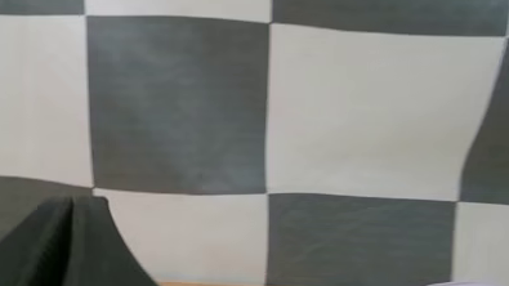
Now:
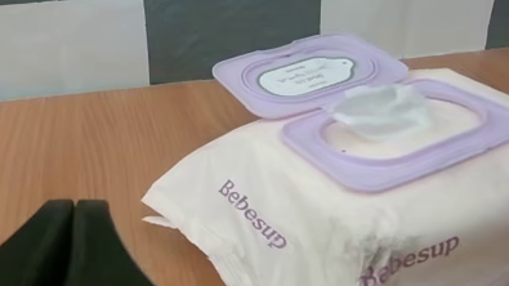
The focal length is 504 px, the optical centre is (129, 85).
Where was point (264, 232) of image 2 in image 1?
out of view
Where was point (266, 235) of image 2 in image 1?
out of view
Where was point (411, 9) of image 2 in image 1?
out of view
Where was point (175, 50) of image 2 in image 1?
[295, 256]
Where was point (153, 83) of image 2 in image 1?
[269, 284]
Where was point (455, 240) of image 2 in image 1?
out of view
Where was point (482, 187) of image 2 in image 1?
out of view
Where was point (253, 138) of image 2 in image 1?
out of view
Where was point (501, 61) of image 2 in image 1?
out of view
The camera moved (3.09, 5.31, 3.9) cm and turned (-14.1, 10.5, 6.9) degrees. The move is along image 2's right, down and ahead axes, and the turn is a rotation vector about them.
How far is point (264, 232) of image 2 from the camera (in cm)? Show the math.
Match in image 1: out of view, so can't triangulate
Depth by eye ≈ 22.9 cm
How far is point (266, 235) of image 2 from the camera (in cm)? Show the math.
Match in image 1: out of view, so can't triangulate
Depth by eye ≈ 22.8 cm
